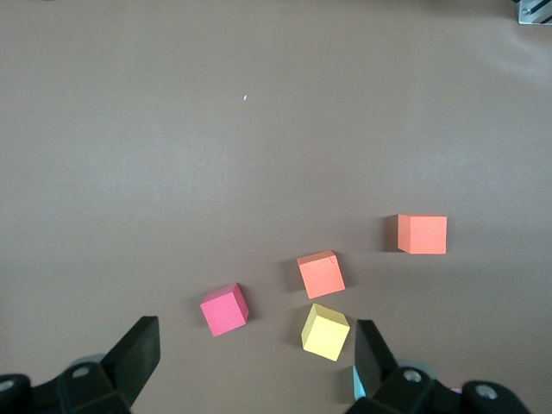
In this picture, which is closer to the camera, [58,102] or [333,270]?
[333,270]

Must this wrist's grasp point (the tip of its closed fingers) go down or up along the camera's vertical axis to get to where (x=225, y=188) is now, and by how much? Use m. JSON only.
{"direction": "up", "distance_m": 0.102}

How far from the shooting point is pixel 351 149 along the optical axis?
1.966 feet

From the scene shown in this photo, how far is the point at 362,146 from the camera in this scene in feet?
1.964

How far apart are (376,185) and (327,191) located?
3.52 inches

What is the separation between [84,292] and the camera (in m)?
0.613

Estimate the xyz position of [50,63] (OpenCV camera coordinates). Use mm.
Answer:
(-408, -264, 593)

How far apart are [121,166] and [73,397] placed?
57.3 cm

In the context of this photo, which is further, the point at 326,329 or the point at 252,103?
the point at 252,103

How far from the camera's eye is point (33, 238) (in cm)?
60.8

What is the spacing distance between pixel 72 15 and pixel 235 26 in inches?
11.37

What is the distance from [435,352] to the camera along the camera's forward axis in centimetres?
61.7

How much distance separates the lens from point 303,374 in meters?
0.620

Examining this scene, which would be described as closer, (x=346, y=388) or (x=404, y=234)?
(x=404, y=234)

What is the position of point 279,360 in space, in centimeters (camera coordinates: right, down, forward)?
(0.2, 27.8, 61.9)

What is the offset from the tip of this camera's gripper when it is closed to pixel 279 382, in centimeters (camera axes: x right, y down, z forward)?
(1.2, 25.9, 45.7)

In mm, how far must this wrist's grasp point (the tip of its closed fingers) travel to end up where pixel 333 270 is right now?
401

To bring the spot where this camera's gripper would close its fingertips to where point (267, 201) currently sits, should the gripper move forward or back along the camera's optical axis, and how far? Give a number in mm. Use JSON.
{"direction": "forward", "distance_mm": 440}

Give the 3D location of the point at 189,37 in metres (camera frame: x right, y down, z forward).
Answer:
(-0.159, -0.308, 0.590)

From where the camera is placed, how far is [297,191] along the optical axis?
60.3cm

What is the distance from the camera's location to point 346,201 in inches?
23.78

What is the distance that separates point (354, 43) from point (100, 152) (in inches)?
19.51

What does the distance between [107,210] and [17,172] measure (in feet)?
0.580

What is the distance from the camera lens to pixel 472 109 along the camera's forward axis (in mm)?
595

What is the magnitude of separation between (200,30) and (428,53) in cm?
40.7
